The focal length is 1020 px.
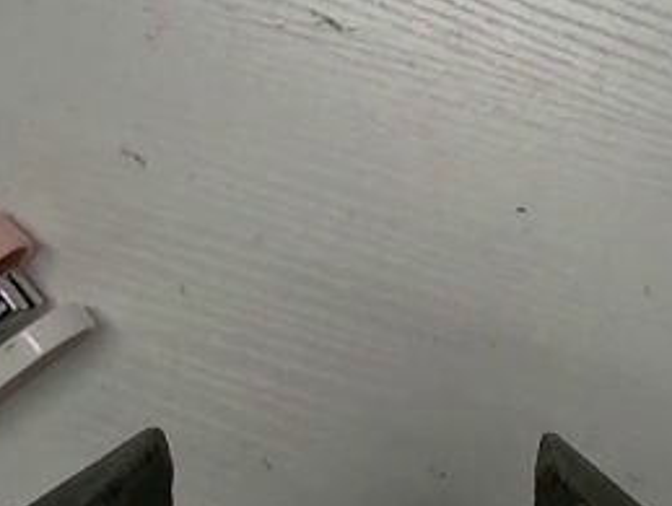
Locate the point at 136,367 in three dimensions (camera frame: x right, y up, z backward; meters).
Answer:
(-0.054, -0.031, -0.276)

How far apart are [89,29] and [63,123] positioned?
25 millimetres

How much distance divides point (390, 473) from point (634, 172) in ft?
0.329

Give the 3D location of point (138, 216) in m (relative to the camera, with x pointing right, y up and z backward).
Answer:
(-0.051, 0.009, -0.272)

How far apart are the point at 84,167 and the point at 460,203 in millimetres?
99

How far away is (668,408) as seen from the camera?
0.255 meters

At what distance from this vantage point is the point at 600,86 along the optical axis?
0.252 m

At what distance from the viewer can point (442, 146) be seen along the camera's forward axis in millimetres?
259

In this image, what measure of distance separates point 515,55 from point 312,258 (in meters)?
0.072

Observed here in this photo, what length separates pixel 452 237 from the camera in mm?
260

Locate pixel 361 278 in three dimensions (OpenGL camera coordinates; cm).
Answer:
(0.7, -0.7, -26.4)

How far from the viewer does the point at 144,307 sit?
0.274 meters

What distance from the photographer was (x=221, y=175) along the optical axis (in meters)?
0.268

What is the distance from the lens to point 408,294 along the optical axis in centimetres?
26.3

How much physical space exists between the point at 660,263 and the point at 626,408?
0.038m

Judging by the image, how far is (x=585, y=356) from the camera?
0.257 m

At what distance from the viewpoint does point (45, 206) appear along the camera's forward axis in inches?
10.85
